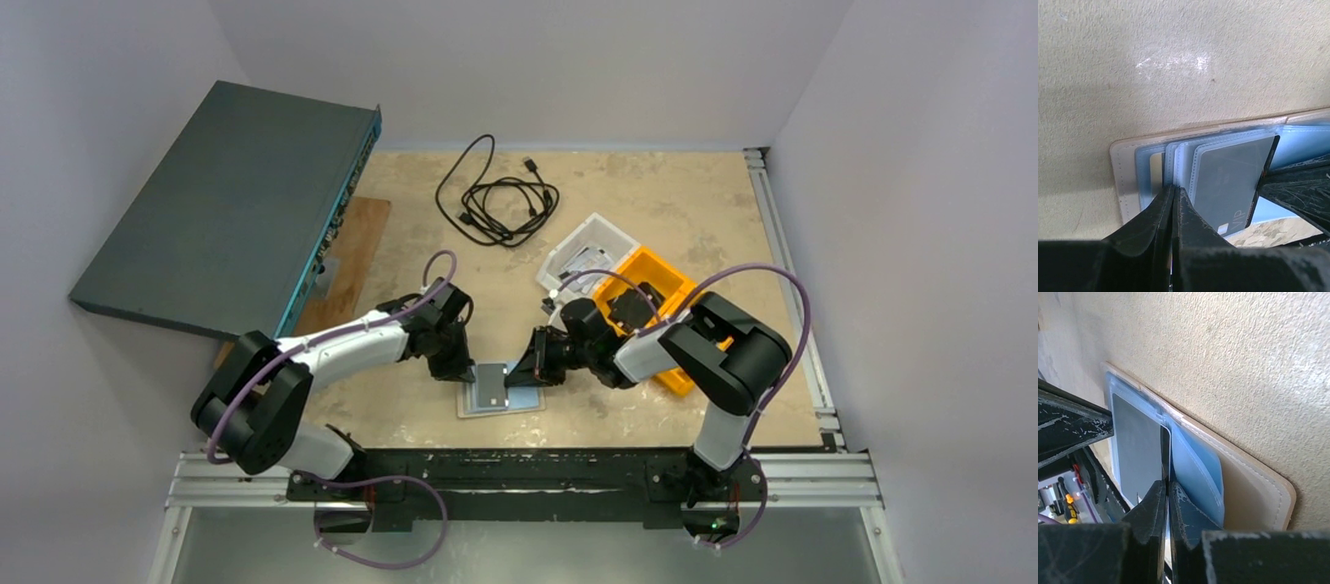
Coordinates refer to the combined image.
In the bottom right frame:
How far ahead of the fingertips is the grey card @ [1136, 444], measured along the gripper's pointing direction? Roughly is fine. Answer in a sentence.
Depth-wise, along the approach, the grey card @ [1136, 444] lies in front of the fingers by 3 centimetres.
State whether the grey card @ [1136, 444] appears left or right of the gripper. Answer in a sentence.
For alignment with the grey card @ [1136, 444], the direction of travel is left.
